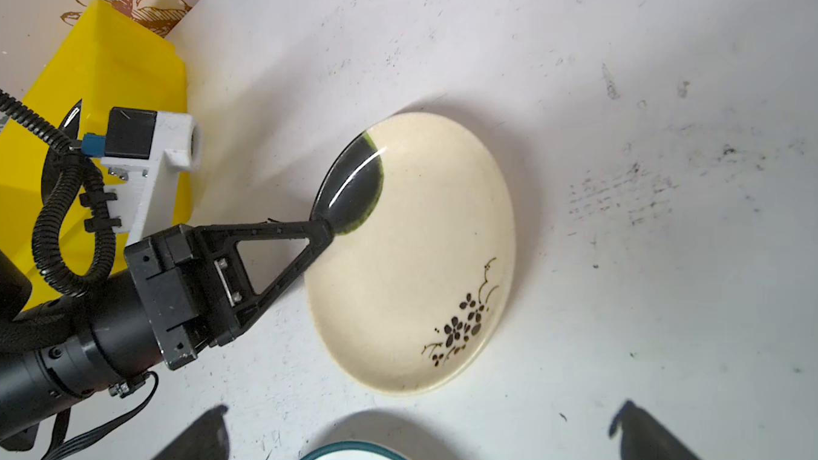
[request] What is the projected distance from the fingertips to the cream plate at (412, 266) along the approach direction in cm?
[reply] 14.3cm
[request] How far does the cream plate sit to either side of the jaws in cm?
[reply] left: 0.5cm
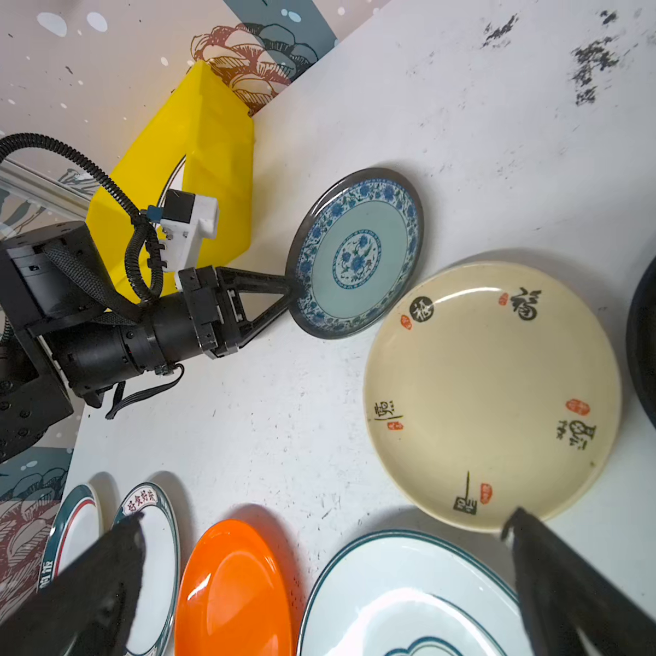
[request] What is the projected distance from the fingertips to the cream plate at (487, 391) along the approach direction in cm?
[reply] 12.7cm
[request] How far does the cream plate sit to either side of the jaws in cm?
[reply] right: 10.2cm
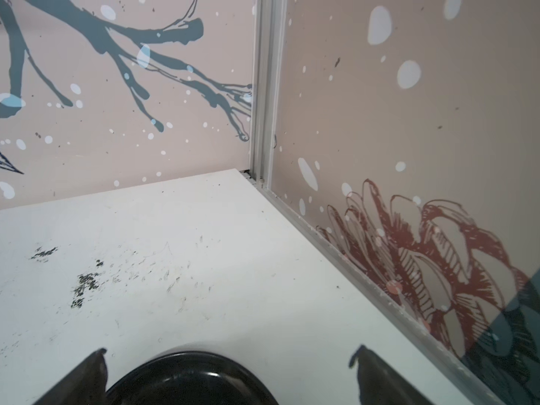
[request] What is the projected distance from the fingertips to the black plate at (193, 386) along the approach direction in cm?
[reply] 5.5cm
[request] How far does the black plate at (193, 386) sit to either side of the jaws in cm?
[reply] left: 2.8cm
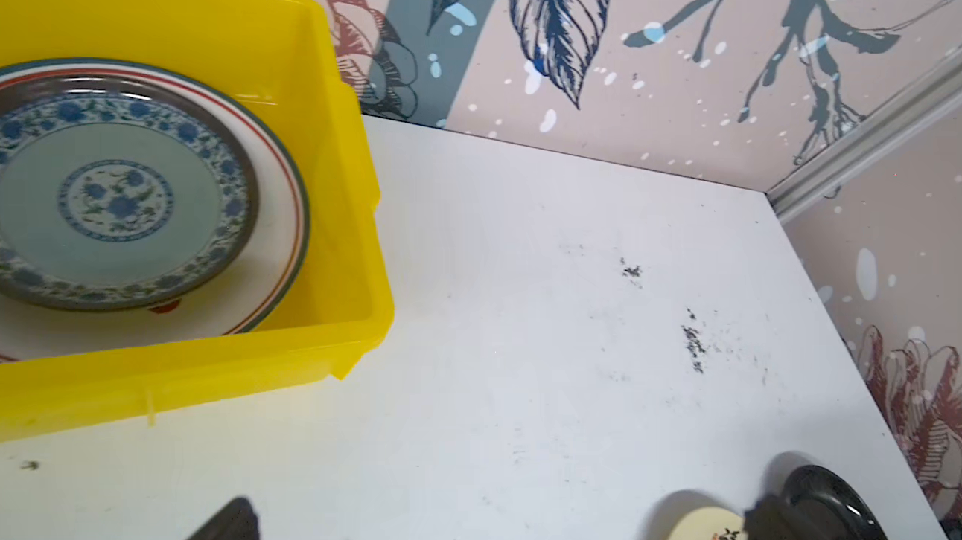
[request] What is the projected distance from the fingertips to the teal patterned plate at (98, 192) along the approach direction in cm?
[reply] 21.4cm
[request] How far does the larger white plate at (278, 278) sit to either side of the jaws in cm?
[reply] left: 13.5cm
